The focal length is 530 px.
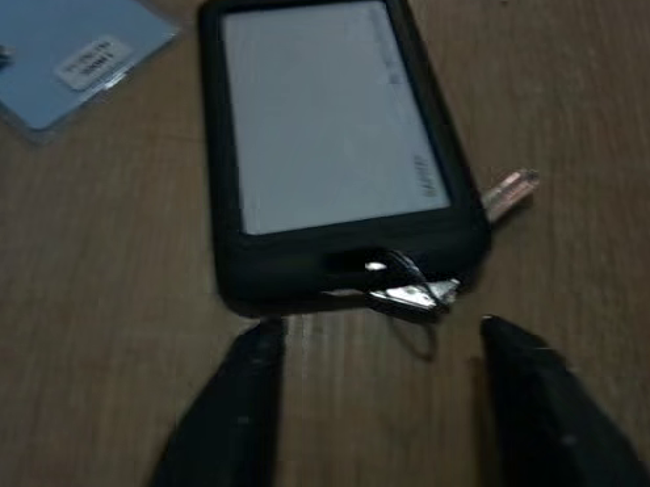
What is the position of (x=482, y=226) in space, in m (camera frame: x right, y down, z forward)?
(0.040, -0.004, 0.134)

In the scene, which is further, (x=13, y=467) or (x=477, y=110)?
(x=477, y=110)

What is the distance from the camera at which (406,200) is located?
14.0cm

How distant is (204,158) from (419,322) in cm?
7.5

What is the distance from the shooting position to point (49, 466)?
0.367 feet

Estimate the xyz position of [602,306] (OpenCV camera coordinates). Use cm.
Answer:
(7.2, 1.6, 13.4)

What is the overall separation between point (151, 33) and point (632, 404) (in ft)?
0.57

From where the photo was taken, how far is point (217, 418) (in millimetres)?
76

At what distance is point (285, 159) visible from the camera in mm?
146

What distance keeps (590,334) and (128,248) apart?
11.9 centimetres

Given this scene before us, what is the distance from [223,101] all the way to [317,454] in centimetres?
10.0

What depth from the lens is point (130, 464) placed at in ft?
0.37

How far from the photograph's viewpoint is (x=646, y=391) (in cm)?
12.3

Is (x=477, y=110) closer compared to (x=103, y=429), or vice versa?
(x=103, y=429)

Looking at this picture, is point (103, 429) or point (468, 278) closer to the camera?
point (103, 429)

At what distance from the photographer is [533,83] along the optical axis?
171mm

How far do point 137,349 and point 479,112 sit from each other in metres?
0.12

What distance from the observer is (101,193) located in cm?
14.5

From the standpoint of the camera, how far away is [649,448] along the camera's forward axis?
11.7cm

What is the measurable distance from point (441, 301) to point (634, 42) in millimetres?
125

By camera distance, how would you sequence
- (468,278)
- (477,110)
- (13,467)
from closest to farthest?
(13,467)
(468,278)
(477,110)

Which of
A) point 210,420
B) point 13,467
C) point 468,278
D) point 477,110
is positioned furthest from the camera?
point 477,110

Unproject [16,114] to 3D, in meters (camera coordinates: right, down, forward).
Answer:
(-0.089, -0.037, 0.157)
